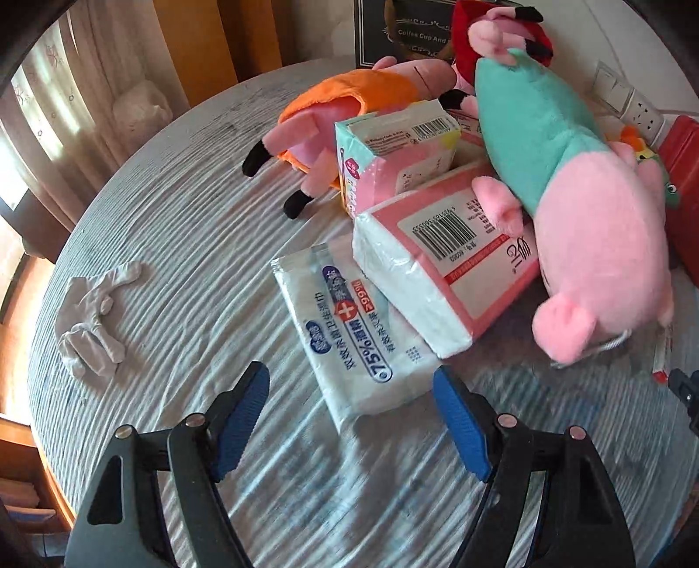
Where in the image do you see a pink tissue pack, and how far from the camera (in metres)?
(441, 262), 0.143 metres

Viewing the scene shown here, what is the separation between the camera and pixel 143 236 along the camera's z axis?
24.1cm

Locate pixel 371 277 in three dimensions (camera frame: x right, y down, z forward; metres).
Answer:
(0.017, -0.013, 0.188)

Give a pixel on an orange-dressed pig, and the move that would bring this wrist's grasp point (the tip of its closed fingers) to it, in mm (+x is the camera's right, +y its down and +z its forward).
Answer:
[341, 113], offset (-5, -172, 40)

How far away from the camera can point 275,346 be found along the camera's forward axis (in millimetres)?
184

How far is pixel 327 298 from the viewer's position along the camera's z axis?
18.5cm

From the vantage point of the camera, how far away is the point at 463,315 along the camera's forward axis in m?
0.13

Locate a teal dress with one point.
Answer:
[534,138]

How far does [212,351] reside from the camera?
18.2 cm

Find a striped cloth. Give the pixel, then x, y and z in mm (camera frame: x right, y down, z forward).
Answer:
(197, 218), at (-161, -82, 246)

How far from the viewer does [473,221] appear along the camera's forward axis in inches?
6.07

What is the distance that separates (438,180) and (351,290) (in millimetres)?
99

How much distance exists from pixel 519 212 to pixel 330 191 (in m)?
0.17

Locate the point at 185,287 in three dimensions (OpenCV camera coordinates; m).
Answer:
(-0.145, -0.007, 0.209)

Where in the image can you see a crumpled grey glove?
(94,323)

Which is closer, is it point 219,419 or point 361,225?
point 219,419

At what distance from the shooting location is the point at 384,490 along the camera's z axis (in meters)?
0.14

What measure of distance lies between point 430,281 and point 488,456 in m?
0.10

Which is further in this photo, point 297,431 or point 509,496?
point 297,431

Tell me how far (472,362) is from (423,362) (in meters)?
0.04

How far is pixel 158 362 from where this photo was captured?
0.18 metres

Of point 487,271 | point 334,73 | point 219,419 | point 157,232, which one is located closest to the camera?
point 219,419
